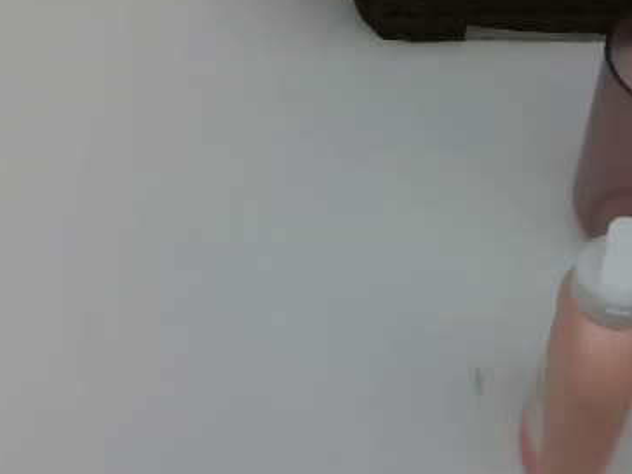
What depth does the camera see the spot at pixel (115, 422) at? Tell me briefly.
The depth is 0.413 m.
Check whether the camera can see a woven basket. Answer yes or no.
no
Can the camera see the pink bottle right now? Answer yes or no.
yes
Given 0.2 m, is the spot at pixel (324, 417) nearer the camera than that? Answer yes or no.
no
